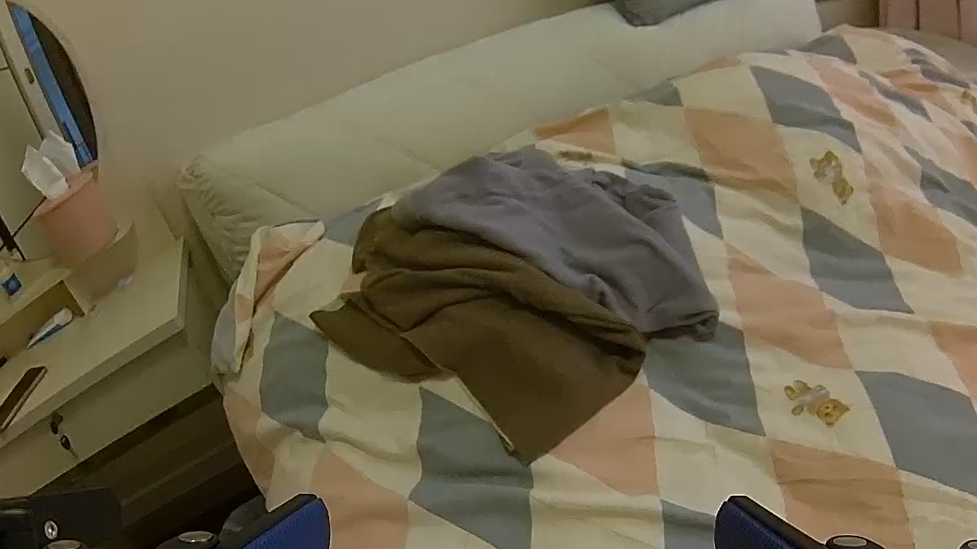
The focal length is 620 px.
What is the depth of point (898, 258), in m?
0.697
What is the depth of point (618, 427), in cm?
60.1
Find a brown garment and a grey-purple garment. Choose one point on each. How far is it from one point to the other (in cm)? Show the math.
Brown garment: pixel (543, 357), depth ≈ 59.8 cm
Grey-purple garment: pixel (607, 235), depth ≈ 67.9 cm
Difference across the image ≈ 15.8 cm
Depth difference = 67.9 - 59.8 = 8.1 cm
Total distance = √(difference across the image² + depth difference²) = √(15.8² + 8.1²) = 17.8 cm
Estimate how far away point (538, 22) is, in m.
1.117
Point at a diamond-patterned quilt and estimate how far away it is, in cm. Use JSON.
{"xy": [944, 349], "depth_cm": 57.9}
